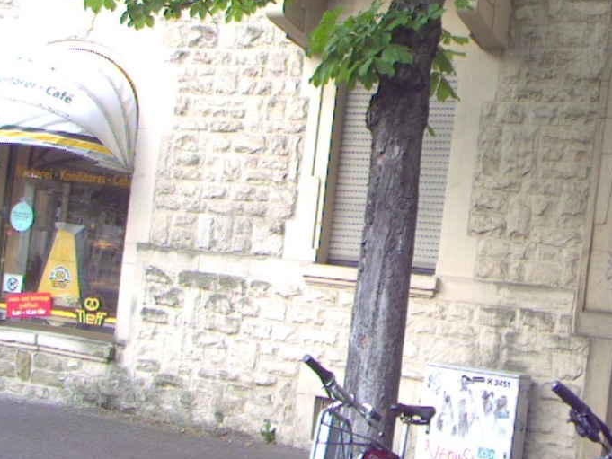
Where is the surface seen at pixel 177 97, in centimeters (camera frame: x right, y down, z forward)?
(-122, -122, 922)

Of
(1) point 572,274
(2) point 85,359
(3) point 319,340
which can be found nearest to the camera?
(1) point 572,274

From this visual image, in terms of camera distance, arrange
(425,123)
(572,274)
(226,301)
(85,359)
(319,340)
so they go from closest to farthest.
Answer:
(425,123)
(572,274)
(319,340)
(226,301)
(85,359)

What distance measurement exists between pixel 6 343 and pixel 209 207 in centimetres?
261

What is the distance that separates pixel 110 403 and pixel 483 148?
442cm

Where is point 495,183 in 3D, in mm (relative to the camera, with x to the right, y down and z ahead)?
(1580, -368, 7310)

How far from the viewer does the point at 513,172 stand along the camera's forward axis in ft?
23.7

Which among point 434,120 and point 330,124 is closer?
point 434,120

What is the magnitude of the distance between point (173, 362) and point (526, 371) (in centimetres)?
356

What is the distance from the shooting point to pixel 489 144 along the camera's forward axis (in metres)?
7.40

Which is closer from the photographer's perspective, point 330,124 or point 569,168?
point 569,168

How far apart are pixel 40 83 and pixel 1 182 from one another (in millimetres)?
1764

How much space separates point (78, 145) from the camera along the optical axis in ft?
28.6

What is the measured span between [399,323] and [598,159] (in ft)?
11.7

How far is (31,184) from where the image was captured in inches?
472

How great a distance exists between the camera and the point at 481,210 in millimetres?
7339

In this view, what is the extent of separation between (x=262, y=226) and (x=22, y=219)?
3053mm

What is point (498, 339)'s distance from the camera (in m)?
7.09

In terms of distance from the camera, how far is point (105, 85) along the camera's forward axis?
357 inches

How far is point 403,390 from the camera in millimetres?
4039

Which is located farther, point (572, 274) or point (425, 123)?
point (572, 274)

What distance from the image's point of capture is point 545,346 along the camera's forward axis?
6832 millimetres

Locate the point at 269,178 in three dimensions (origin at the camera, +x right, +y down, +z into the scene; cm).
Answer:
(-31, -44, 849)
